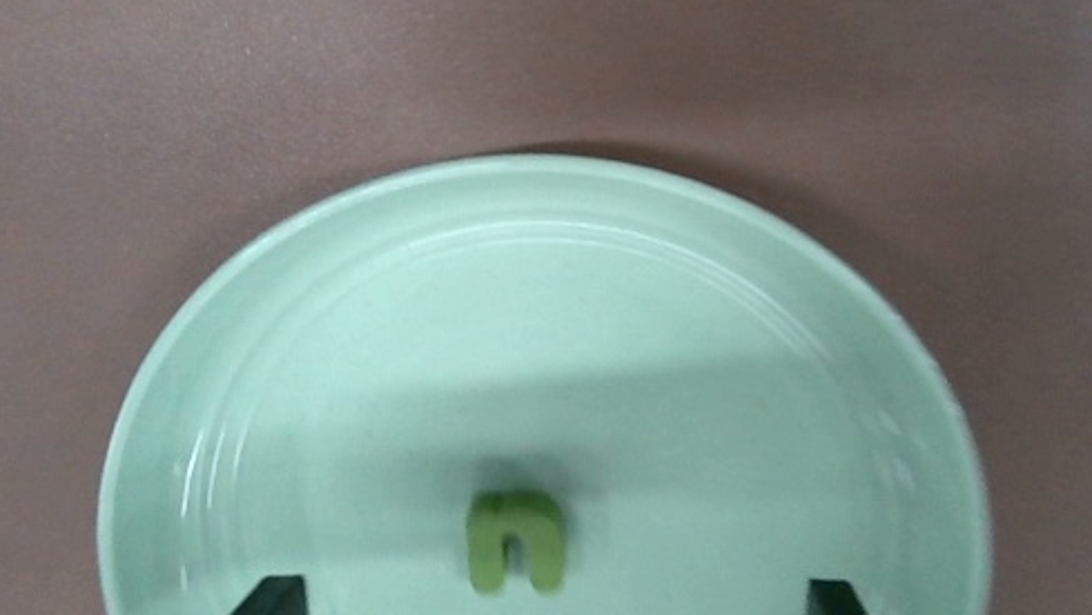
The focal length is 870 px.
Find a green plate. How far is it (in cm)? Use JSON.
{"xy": [783, 337], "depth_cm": 19.9}
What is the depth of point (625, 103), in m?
0.190
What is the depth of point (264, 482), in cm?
21.0
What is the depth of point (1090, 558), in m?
0.224
